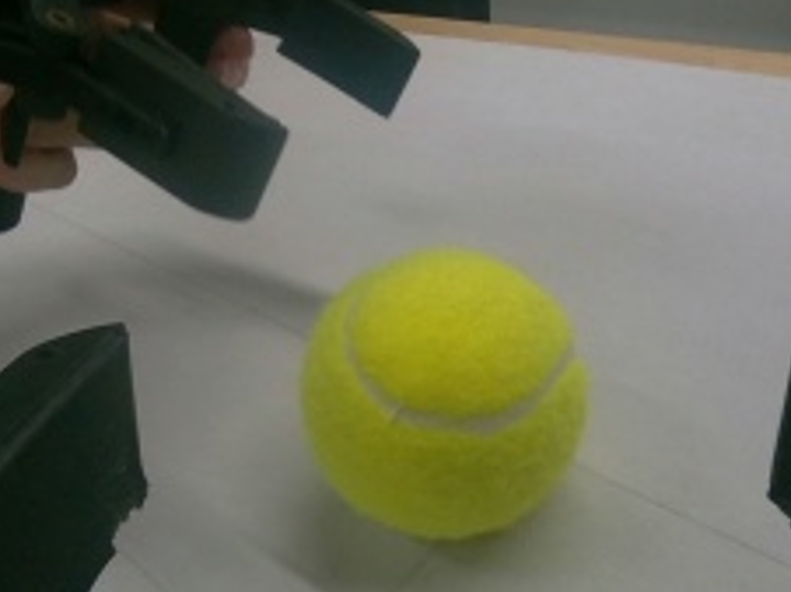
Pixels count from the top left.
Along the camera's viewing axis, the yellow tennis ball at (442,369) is 15.1 cm out.
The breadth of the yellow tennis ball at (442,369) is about 6.0 cm.
